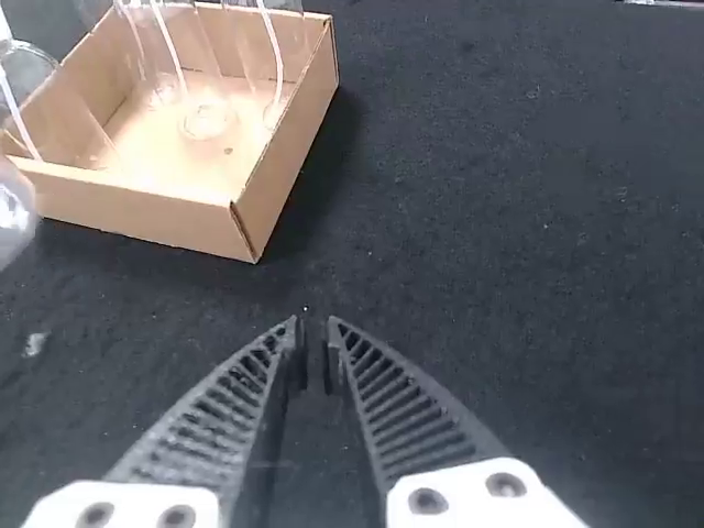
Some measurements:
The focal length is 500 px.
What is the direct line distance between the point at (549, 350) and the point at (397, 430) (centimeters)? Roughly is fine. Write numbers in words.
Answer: sixteen centimetres
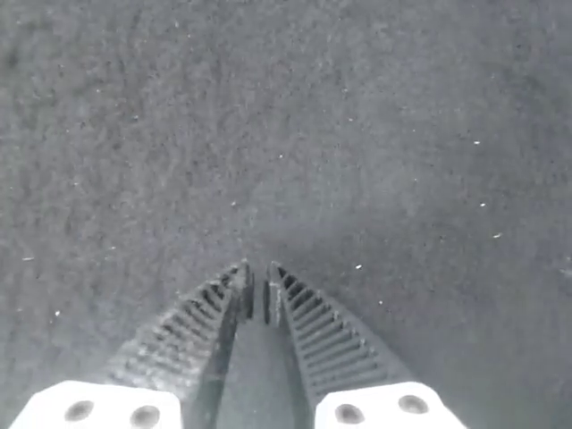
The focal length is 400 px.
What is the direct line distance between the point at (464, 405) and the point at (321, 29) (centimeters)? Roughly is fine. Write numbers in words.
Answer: fifteen centimetres
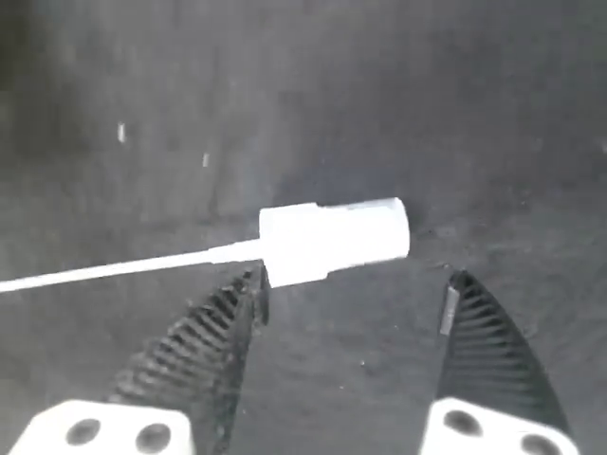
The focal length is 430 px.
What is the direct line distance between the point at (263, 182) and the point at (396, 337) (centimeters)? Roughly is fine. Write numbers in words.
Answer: eight centimetres
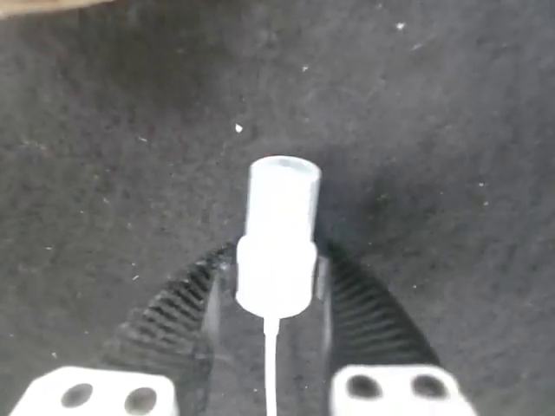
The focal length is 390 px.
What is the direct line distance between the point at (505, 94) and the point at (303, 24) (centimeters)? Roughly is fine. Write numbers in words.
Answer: five centimetres
